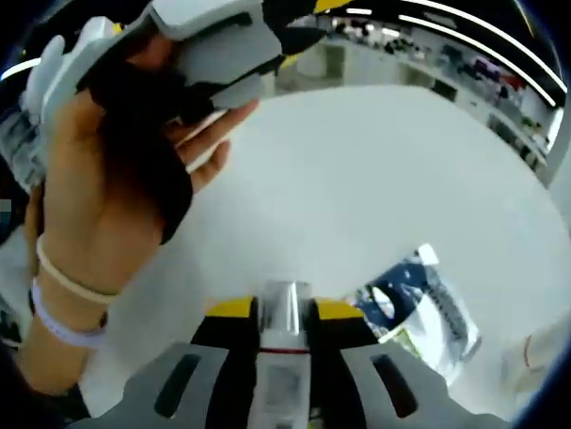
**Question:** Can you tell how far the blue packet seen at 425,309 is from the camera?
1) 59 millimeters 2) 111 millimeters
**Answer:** 2

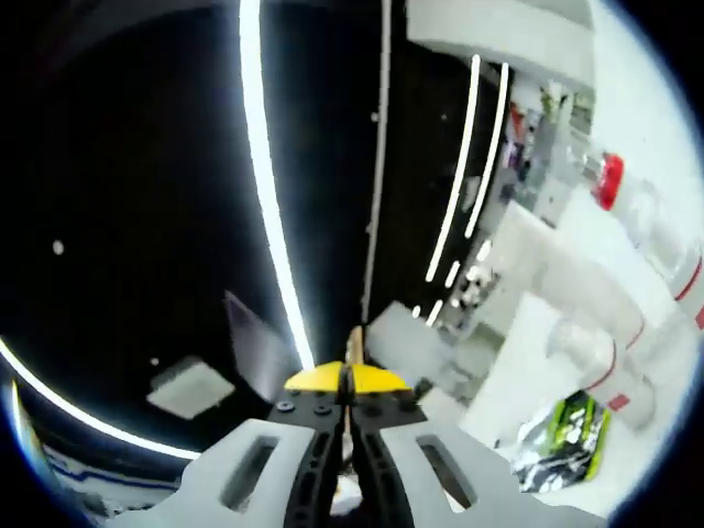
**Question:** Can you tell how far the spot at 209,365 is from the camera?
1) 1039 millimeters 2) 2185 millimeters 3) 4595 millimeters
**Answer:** 2

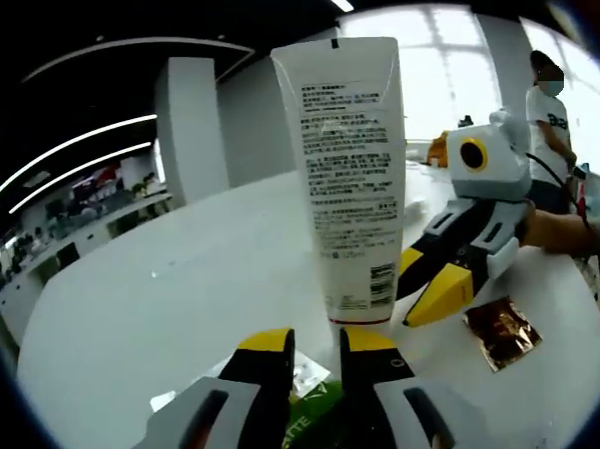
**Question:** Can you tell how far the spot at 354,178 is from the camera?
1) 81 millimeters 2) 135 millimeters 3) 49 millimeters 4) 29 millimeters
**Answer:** 1

